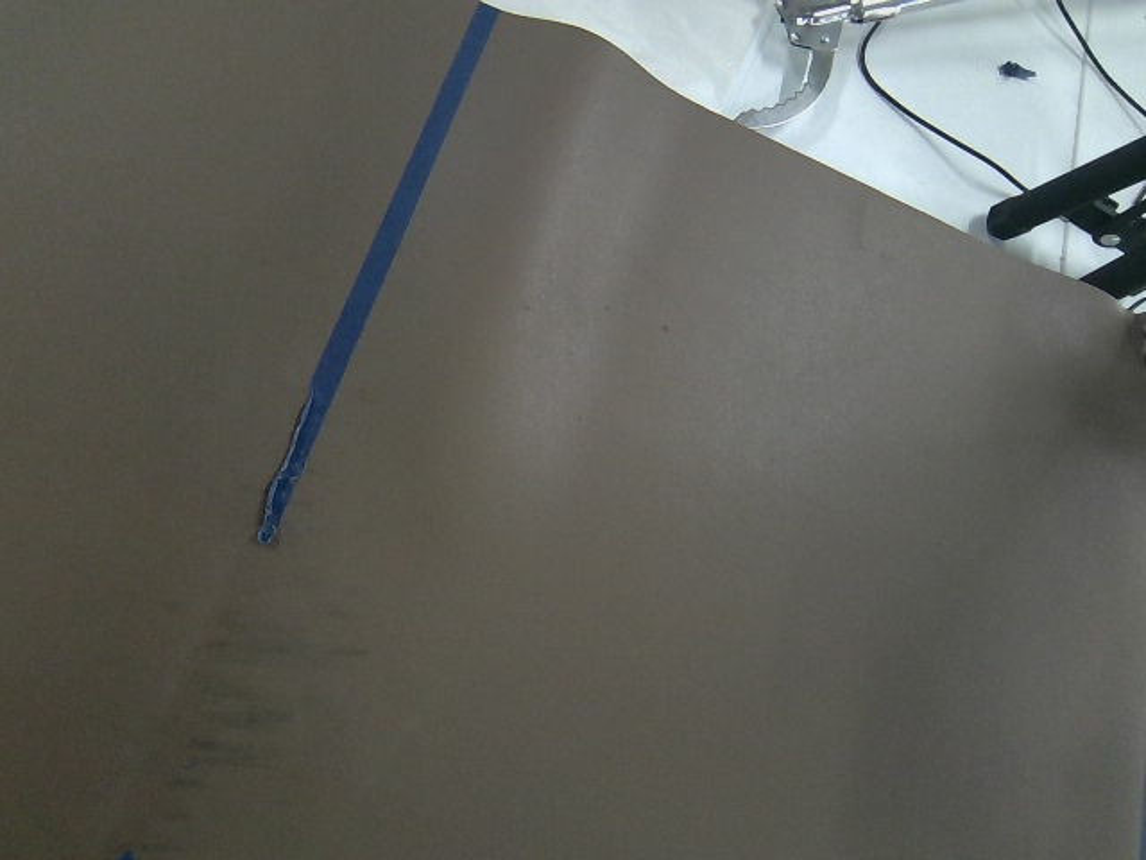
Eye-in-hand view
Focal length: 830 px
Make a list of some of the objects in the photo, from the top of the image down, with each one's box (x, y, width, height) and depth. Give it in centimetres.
- blue tape strip: [258, 4, 240, 541]; 31.6 cm
- black metal stand: [987, 138, 159, 159]; 51.1 cm

